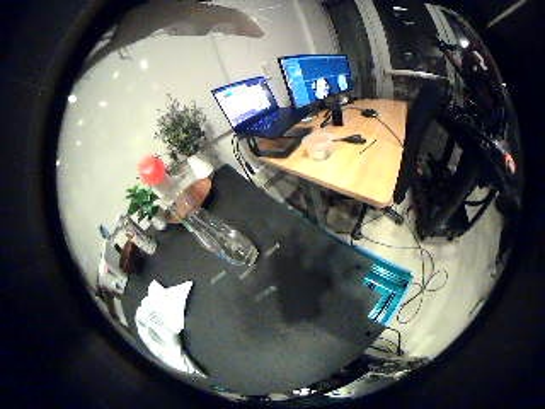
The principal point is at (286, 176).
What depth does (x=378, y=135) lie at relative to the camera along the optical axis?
0.519m

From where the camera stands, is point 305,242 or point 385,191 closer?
point 305,242

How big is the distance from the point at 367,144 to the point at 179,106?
3.061 feet

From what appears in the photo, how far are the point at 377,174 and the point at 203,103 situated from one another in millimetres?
866

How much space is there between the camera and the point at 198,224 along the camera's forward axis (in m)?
0.156

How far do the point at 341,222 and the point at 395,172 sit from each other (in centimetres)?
84.9

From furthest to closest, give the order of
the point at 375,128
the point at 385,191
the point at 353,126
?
the point at 353,126, the point at 375,128, the point at 385,191

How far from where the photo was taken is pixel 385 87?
1.043 m

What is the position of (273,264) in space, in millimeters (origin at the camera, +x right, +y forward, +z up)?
(-34, 233, -193)

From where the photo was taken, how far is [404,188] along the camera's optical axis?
53.2cm

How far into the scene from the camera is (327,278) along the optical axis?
0.611ft

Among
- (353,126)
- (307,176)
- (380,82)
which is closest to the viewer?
(307,176)

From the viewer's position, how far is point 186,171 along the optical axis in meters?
0.606

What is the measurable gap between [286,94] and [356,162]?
31.89 inches

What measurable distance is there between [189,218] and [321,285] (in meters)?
0.245

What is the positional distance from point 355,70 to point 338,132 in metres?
3.156

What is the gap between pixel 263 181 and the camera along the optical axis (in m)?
0.997

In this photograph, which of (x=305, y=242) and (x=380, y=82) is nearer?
(x=305, y=242)

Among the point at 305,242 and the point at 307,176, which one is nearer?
the point at 305,242

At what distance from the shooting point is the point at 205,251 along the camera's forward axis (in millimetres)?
289

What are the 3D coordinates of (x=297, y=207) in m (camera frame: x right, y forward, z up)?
(0.078, 1.251, -0.333)

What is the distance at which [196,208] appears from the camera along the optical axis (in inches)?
6.32

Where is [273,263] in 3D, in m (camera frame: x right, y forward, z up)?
(-0.034, 0.236, -0.191)
